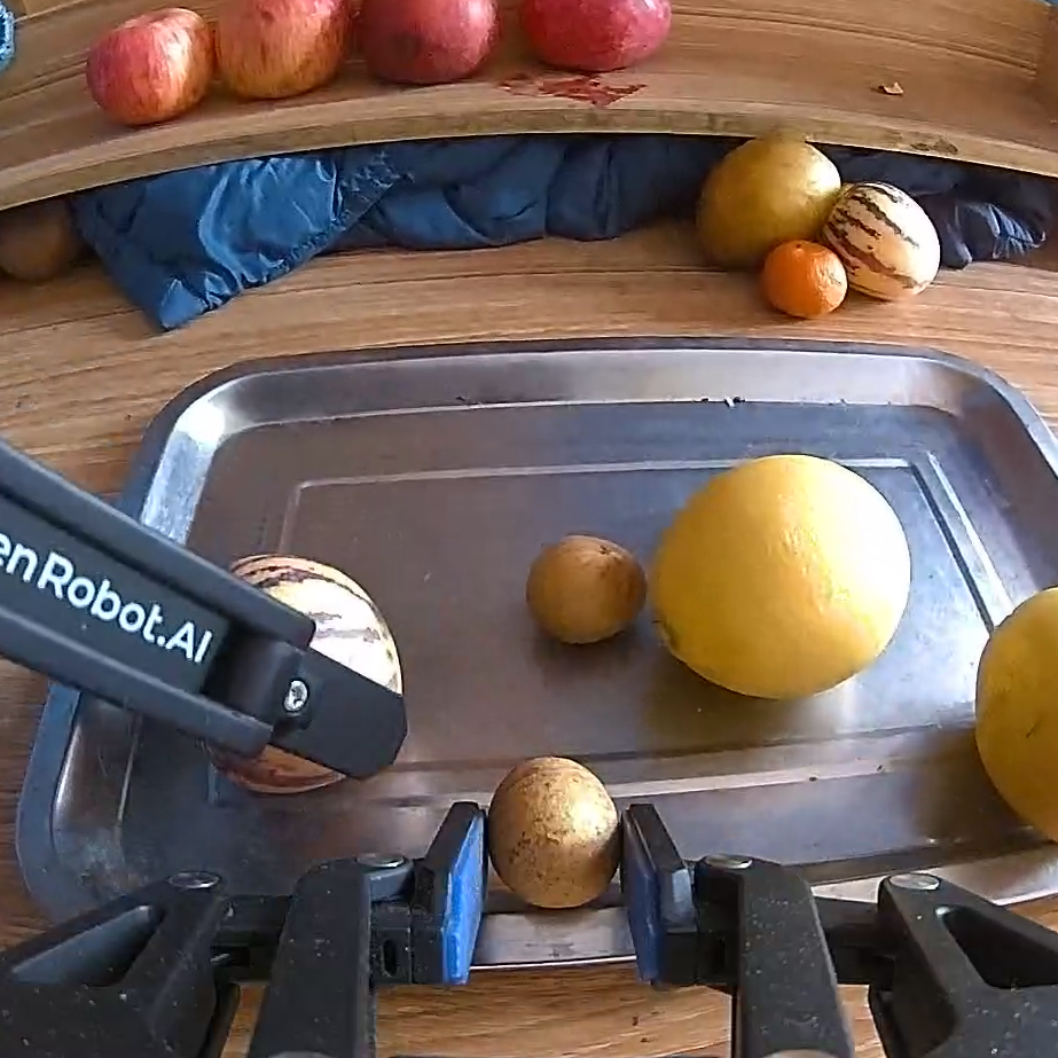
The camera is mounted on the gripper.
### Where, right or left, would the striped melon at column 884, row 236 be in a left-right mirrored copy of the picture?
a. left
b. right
a

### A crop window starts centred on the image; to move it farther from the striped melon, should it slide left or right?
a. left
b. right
a

